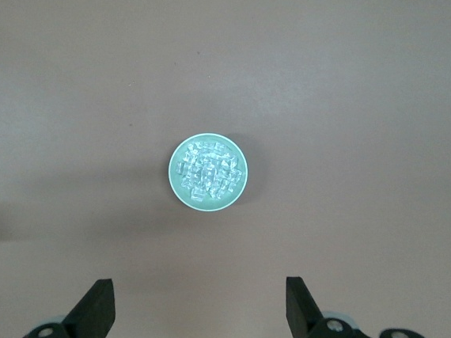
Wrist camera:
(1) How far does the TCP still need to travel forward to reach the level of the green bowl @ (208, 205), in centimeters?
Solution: 39 centimeters from the fingertips.
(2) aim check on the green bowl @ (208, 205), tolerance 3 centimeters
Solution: no
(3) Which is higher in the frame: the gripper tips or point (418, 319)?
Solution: The gripper tips are higher in the frame.
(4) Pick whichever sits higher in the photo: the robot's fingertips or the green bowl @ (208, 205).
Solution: The green bowl @ (208, 205) is higher in the photo.
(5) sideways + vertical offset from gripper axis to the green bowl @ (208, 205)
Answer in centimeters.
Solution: It's 1 centimeter left and 4 centimeters down.
